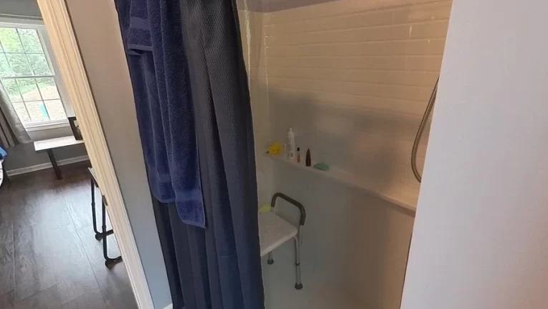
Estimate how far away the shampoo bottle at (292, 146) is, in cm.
179.3
